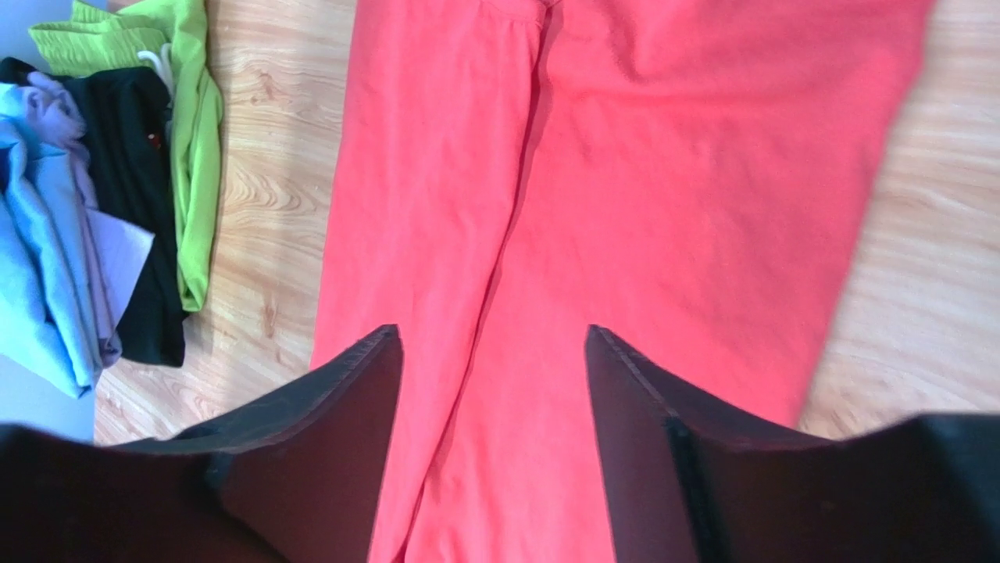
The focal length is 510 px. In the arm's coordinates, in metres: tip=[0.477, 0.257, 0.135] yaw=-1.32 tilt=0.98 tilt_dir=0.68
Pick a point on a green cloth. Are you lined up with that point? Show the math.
Green cloth: pixel (194, 141)
Where the gripper would land if it went straight down: (618, 308)
Offset right in the picture: about -0.342 m
Offset up in the picture: about 0.124 m
Picture right, in the arm's axes = (cos(yaw), sin(yaw)) = (cos(-1.32), sin(-1.32)) = (0.248, -0.969)
Picture up, in the arm's axes = (-sin(yaw), cos(yaw)) = (0.969, 0.248)
Move = offset right * picture right + offset up * picture up = -0.342 * (0.248, -0.969) + 0.124 * (0.969, 0.248) = (0.035, 0.362) m
Target = tip + move = (0.477, 0.257) + (0.035, 0.362) = (0.512, 0.619) m
Length of the move = sqrt(0.035^2 + 0.362^2) = 0.364 m
Lined up (within 0.02 m)? 0.364 >= 0.02, so no
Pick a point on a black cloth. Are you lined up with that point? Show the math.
Black cloth: pixel (136, 177)
Where the gripper would land if it went straight down: (618, 308)
Offset right in the picture: about -0.357 m
Offset up in the picture: about 0.093 m
Picture right, in the arm's axes = (cos(yaw), sin(yaw)) = (cos(-1.32), sin(-1.32)) = (0.248, -0.969)
Picture up, in the arm's axes = (-sin(yaw), cos(yaw)) = (0.969, 0.248)
Move = offset right * picture right + offset up * picture up = -0.357 * (0.248, -0.969) + 0.093 * (0.969, 0.248) = (0.002, 0.369) m
Target = tip + move = (0.477, 0.257) + (0.002, 0.369) = (0.479, 0.626) m
Length of the move = sqrt(0.002^2 + 0.369^2) = 0.369 m
Lined up (within 0.02 m)? 0.369 >= 0.02, so no
